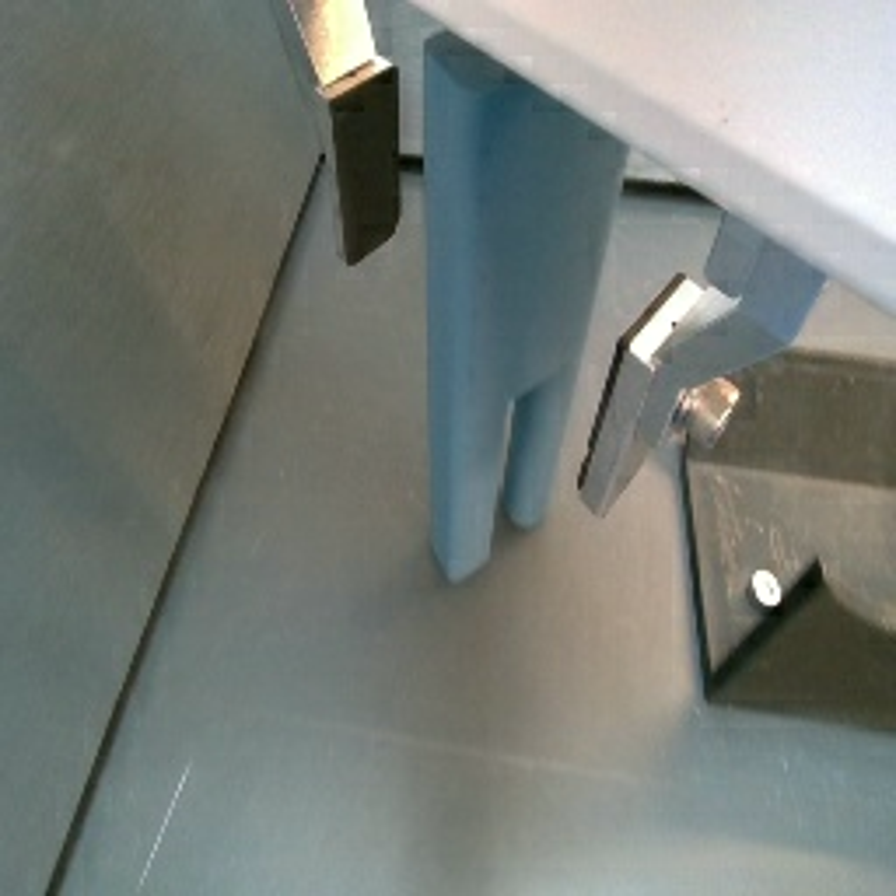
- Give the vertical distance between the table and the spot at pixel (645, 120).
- 16.5cm
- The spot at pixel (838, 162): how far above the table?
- 16.8cm
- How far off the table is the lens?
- 20.2cm
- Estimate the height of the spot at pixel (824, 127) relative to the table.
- 17.0cm
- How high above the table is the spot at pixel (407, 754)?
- 0.0cm
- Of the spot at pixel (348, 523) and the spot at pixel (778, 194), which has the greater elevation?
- the spot at pixel (778, 194)
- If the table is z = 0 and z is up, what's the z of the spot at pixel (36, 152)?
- 8.3cm
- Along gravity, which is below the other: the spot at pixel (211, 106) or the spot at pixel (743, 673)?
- the spot at pixel (743, 673)
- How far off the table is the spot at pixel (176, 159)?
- 5.3cm
